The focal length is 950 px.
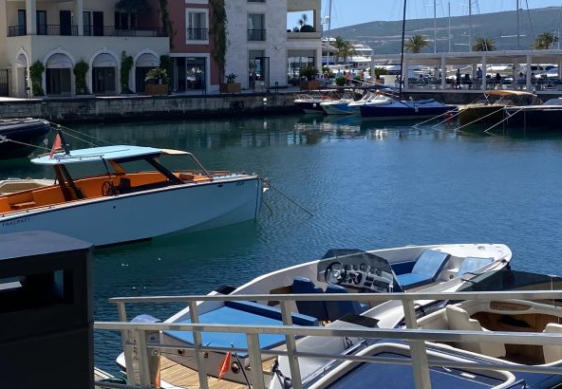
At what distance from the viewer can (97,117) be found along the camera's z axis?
5525 centimetres

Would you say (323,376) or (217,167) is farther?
(217,167)

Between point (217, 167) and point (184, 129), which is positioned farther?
point (184, 129)

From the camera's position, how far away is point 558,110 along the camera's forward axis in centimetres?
6127

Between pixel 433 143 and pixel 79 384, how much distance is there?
47.0 meters

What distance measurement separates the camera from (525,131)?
6019 cm

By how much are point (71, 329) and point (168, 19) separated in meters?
60.4

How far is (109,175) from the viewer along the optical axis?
20.6 metres

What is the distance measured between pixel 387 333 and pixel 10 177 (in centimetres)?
2929

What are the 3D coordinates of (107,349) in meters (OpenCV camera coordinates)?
(-2.41, 2.16, 13.12)

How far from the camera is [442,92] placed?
7337 cm

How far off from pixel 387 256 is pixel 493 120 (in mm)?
48601

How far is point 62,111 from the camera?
53.6 m

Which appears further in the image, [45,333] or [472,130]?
[472,130]

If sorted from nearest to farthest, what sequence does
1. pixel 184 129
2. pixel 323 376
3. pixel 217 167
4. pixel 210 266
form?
pixel 323 376 → pixel 210 266 → pixel 217 167 → pixel 184 129

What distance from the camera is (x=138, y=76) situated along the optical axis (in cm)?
6205

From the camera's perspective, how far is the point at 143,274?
1889 centimetres

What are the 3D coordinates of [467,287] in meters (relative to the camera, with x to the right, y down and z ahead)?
(2.67, 1.33, 14.28)

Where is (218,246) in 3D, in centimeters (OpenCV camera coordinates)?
(-141, 117, 2154)

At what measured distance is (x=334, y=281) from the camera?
1392cm

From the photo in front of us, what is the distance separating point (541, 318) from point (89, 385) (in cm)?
893

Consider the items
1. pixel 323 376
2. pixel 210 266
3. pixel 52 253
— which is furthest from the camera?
pixel 210 266

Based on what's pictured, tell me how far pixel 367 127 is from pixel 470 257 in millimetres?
44299
